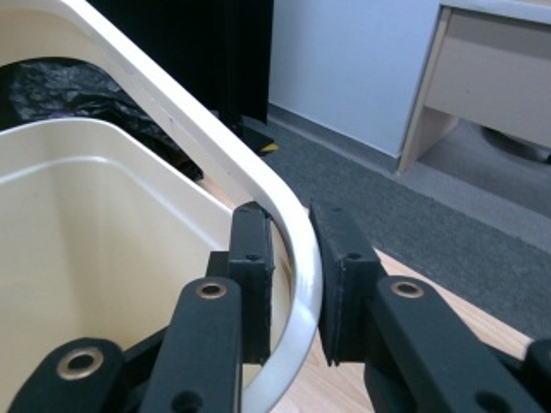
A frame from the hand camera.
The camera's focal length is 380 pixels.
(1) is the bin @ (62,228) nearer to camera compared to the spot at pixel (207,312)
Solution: no
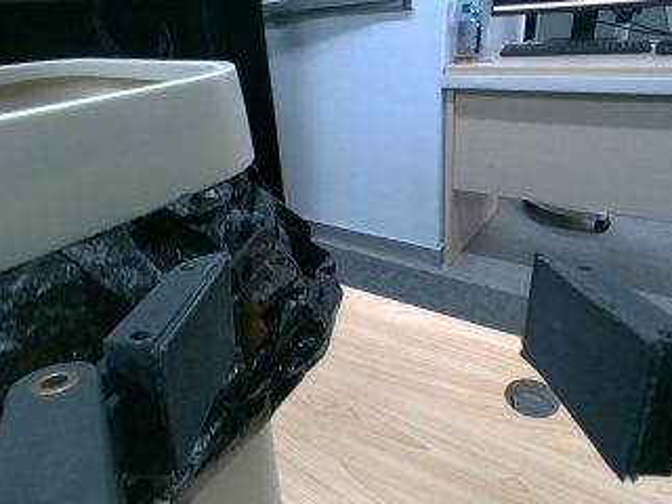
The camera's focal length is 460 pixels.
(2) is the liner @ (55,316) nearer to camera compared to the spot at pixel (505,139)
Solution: yes
